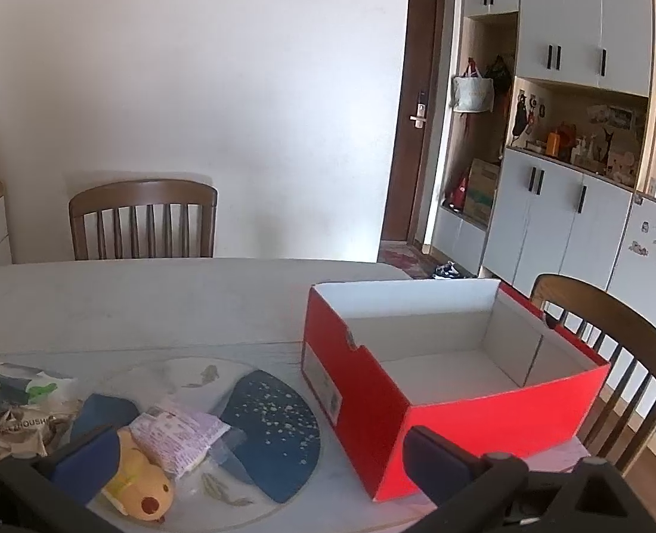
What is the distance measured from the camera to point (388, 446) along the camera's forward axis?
0.320 meters

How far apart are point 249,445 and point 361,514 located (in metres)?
0.123

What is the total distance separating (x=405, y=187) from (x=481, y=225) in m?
0.793

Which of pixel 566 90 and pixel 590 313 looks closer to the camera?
pixel 590 313

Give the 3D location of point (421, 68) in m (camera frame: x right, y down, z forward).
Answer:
(0.745, -1.521, 3.112)

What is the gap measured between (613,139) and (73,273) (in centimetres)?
263.3

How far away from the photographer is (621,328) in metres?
0.806

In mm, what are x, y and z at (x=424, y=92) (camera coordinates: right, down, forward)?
(772, -1353, 3197)

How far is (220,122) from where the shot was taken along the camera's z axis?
1.315 meters

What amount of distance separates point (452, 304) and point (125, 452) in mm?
427

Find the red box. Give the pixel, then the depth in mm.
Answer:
(394, 396), 315 mm

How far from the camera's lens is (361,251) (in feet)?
5.395

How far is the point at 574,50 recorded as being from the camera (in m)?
1.941

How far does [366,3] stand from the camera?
1298 millimetres

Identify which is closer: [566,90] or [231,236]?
[231,236]

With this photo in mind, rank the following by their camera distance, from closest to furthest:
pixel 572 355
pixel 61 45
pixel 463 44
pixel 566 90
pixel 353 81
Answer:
pixel 572 355 → pixel 61 45 → pixel 353 81 → pixel 566 90 → pixel 463 44

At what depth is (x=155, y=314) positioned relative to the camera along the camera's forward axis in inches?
22.88

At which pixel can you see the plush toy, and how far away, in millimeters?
(144, 488), 270 millimeters

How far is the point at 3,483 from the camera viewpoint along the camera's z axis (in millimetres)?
58
